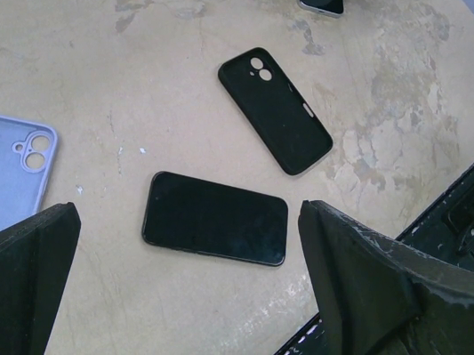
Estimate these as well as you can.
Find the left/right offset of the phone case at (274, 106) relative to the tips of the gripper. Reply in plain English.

The lateral move that lines the hand up with the phone case at (274, 106) is 8.2 centimeters right.

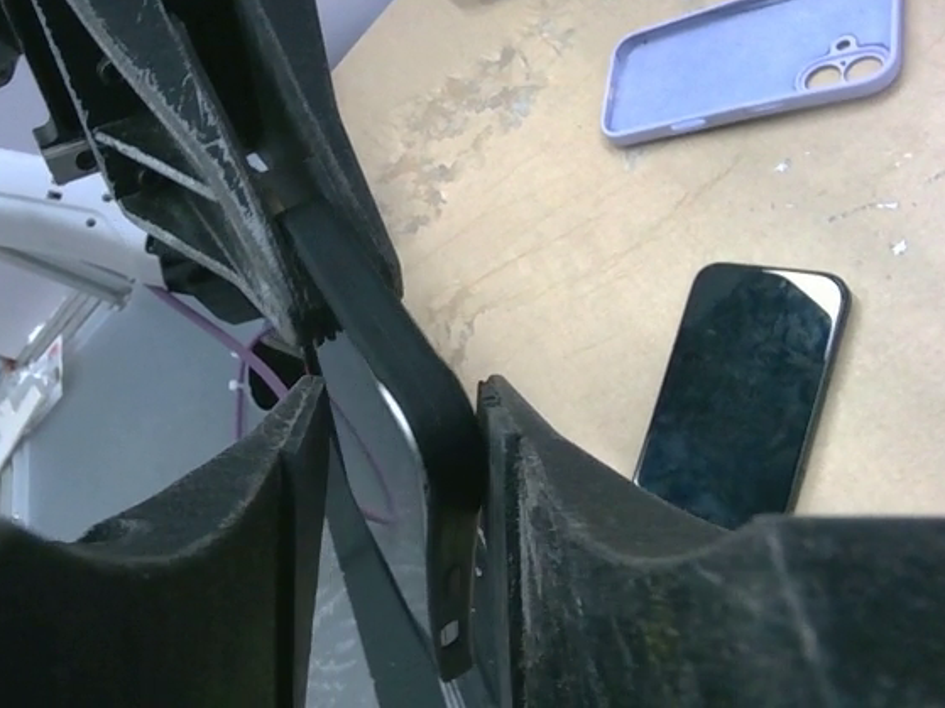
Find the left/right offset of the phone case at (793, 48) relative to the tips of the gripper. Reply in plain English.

The lateral move that lines the hand up with the phone case at (793, 48) is 19.9 centimeters right.

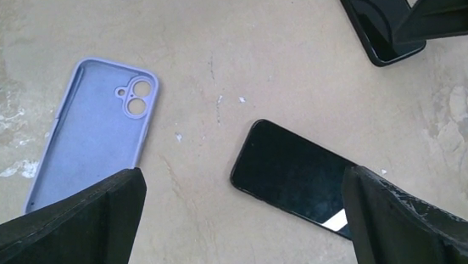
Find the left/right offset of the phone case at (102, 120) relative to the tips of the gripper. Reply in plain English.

The lateral move that lines the hand up with the phone case at (102, 120) is 13.6 centimeters left.

